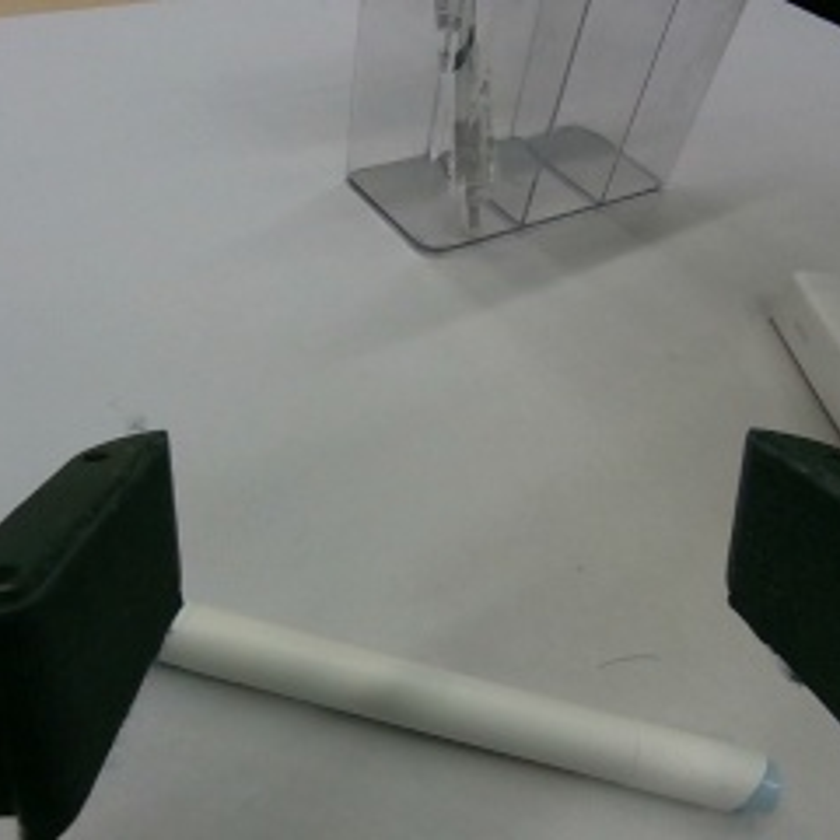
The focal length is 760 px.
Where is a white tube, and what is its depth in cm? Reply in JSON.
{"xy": [222, 645], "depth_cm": 15.0}
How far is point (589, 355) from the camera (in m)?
0.24
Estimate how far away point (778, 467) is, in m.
0.09
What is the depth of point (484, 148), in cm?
24.1
